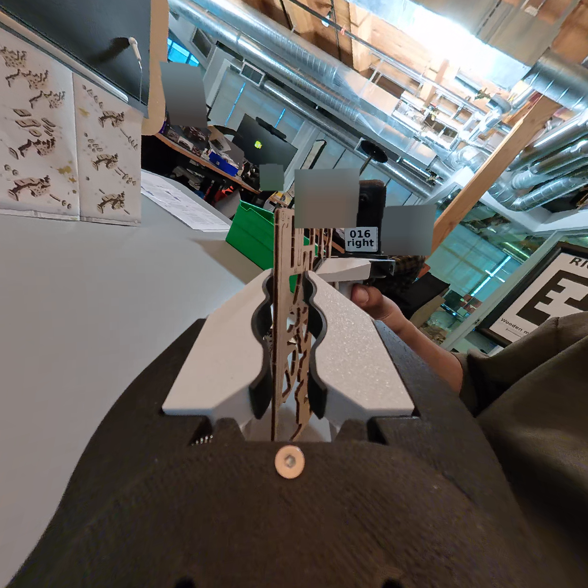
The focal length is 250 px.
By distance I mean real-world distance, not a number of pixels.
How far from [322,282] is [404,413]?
0.224ft

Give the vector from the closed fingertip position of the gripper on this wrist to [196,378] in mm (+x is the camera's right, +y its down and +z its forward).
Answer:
(-28, 39, -81)

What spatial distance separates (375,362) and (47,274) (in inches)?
11.26

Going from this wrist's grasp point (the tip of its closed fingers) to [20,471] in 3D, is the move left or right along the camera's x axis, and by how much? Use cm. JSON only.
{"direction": "left", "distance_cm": 13.0}

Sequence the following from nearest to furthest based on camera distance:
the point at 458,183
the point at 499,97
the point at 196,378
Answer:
the point at 196,378
the point at 499,97
the point at 458,183

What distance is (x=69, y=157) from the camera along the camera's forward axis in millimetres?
292

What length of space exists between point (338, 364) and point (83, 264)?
298 mm

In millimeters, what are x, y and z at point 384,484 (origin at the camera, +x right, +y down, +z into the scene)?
(17, 36, 47)

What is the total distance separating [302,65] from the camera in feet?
14.237

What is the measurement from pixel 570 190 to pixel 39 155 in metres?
4.166

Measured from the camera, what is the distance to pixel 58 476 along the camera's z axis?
12.3 centimetres

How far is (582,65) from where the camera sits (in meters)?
2.014

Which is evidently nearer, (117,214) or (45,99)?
(45,99)

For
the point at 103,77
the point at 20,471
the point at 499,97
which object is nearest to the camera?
the point at 20,471

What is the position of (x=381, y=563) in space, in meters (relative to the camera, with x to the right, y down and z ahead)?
(0.014, 0.042, 0.038)

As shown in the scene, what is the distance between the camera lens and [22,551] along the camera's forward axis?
0.100m

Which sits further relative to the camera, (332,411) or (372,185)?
(372,185)

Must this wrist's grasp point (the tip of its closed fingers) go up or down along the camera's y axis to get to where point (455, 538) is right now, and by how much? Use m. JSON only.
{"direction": "down", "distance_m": 0.055}

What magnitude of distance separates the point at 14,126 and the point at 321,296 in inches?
14.25

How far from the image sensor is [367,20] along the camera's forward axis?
10.922ft

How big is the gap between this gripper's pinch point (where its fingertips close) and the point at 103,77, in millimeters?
405

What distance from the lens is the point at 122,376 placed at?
0.600ft

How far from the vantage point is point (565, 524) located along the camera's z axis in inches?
7.40

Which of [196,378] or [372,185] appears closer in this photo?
[196,378]

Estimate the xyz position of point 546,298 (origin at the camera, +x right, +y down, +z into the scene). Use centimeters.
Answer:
(64.8, 1.2, 63.3)

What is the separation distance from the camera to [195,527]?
0.042 meters
